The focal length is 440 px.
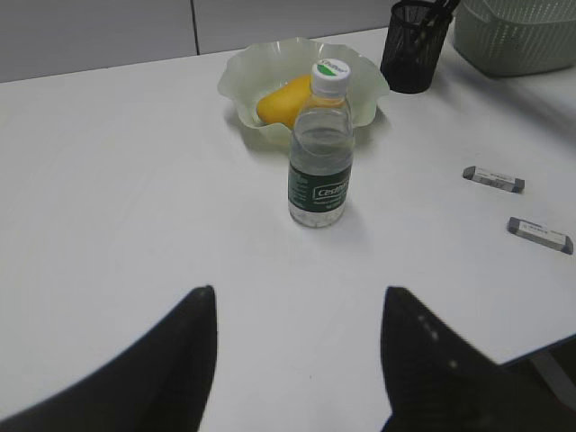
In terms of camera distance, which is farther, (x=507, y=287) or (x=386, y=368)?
(x=507, y=287)

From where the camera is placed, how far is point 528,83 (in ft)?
2.195

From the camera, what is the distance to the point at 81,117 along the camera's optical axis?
573 mm

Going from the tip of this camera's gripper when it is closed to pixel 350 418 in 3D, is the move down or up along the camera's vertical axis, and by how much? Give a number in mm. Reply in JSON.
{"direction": "down", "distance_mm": 127}

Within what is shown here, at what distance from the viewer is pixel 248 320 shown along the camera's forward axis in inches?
15.05

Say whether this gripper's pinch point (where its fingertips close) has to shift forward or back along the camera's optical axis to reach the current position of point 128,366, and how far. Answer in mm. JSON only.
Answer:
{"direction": "back", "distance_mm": 41}

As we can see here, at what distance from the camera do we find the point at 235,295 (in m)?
0.399

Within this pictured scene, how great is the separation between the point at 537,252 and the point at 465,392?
438mm

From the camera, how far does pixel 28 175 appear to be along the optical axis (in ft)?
1.630

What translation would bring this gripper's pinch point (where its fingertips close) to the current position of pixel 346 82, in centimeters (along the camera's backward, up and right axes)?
(-23.0, 12.8, 4.3)

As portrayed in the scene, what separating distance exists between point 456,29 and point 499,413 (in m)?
0.764

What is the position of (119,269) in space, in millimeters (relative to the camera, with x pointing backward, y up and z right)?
(-414, -65, -157)

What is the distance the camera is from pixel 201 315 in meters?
0.101

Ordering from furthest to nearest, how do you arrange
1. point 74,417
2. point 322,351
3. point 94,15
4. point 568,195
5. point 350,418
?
1. point 94,15
2. point 568,195
3. point 322,351
4. point 350,418
5. point 74,417

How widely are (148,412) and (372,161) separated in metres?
0.487

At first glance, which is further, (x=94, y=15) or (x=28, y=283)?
(x=94, y=15)

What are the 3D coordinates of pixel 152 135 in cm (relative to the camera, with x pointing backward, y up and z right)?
(-55.3, 8.1, -16.9)

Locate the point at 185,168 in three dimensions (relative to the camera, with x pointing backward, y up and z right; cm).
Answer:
(-51.3, 3.6, -11.8)

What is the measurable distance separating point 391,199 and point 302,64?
0.255 metres

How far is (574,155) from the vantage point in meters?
0.557

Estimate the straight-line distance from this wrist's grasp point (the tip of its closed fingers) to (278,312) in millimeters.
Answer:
277

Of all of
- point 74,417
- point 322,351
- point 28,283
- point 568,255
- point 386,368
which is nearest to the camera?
point 74,417

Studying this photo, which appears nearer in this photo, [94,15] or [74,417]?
[74,417]

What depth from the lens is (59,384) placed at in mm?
340

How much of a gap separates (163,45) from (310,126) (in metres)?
0.393

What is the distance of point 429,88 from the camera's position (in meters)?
0.650

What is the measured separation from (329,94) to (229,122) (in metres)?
0.249
